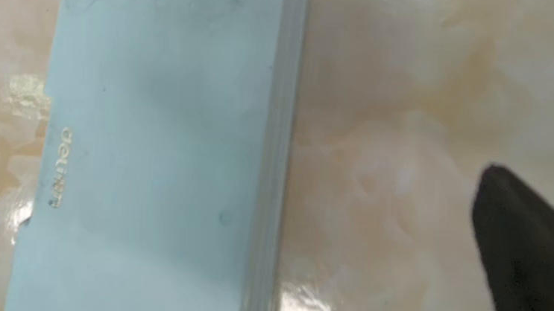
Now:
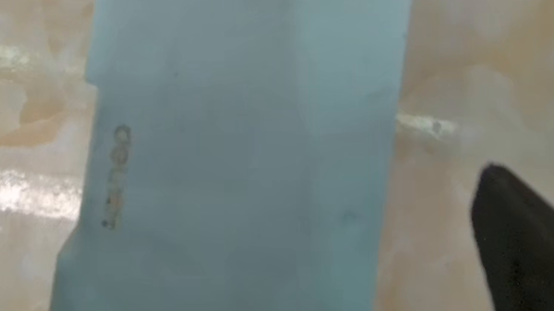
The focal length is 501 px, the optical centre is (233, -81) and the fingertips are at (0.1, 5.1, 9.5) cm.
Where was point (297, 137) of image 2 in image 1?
[187, 145]
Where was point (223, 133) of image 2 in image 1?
[135, 139]
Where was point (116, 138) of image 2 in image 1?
[63, 139]
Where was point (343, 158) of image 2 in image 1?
[222, 165]
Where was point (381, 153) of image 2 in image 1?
[253, 165]
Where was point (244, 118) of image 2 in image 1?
[150, 127]
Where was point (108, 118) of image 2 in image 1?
[58, 122]
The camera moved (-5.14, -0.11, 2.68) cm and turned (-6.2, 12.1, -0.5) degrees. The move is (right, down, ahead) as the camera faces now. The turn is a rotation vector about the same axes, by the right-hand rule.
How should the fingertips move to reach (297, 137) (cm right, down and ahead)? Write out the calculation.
Match in image 1: (187, 145)
Lens distortion: small
Without the rotation = (187, 145) rotated by (6.2, -12.1, 0.5) degrees = (79, 90)
Parallax in x = 79 - 297 = -218 px
Pixels from centre = 79 - 233 = -154 px
Depth = (focal length * move right - pixels from centre * move ahead) / parallax = (501 * (-5.14) - (-154) * 2.68) / (-218) = (-2575.14 - (-412.72)) / (-218) = -2162.42 / (-218) = 9.9 cm
Right of the camera ≈ 1.3 cm
Down from the camera ≈ 4.0 cm
From the fingertips = (right, down, depth) - fingertips = (1.3, 4.0, 9.9) - (0.1, 5.1, 9.5) = (1.2, -1.1, 0.4) cm
Would the fingertips close on that exact spot? maybe
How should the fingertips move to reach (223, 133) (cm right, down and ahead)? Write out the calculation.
Match in image 1: (135, 139)
Lens distortion: small
Without the rotation = (135, 139) rotated by (6.2, -12.1, 0.5) degrees = (24, 88)
Parallax in x = 24 - 223 = -199 px
Pixels from centre = 24 - 233 = -209 px
Depth = (focal length * move right - pixels from centre * move ahead) / parallax = (501 * (-5.14) - (-209) * 2.68) / (-199) = (-2575.14 - (-560.12)) / (-199) = -2015.02 / (-199) = 10.1 cm
Right of the camera ≈ -0.2 cm
Down from the camera ≈ 4.1 cm
From the fingertips = (right, down, depth) - fingertips = (-0.2, 4.1, 10.1) - (0.1, 5.1, 9.5) = (-0.3, -1.0, 0.6) cm
Would the fingertips close on that exact spot? maybe
